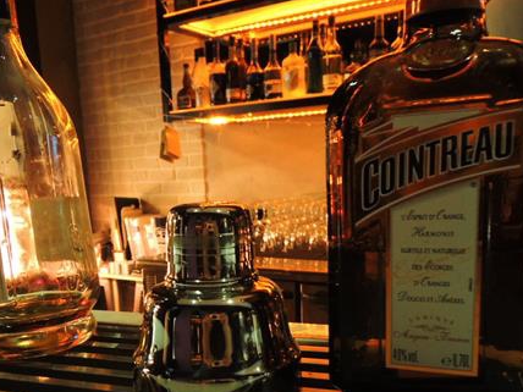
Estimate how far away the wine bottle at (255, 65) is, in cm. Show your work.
Opposite edges: (254, 38), (256, 100)
Actual size ≈ 28.4 cm
Size in the image = √((256 - 254)² + (100 - 38)²) = 62 px
Focal length ≈ 540 px
Distance from the camera = focal length · actual size / size in the image = 540 · 28.4 / 62 = 247.4 cm
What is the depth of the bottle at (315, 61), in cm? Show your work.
Opposite edges: (314, 21), (314, 93)
Actual size ≈ 31.0 cm
Size in the image = 93 - 21 = 72 px
Distance from the camera = focal length · actual size / size in the image = 540 · 31.0 / 72 = 232.5 cm
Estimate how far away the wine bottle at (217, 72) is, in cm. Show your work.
Opposite edges: (217, 39), (218, 104)
Actual size ≈ 31.2 cm
Size in the image = √((218 - 217)² + (104 - 39)²) = 65 px
Distance from the camera = focal length · actual size / size in the image = 540 · 31.2 / 65 = 259.2 cm
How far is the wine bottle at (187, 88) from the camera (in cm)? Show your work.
Opposite edges: (184, 62), (187, 109)
Actual size ≈ 23.4 cm
Size in the image = √((187 - 184)² + (109 - 62)²) = 47 px
Distance from the camera = focal length · actual size / size in the image = 540 · 23.4 / 47 = 268.9 cm
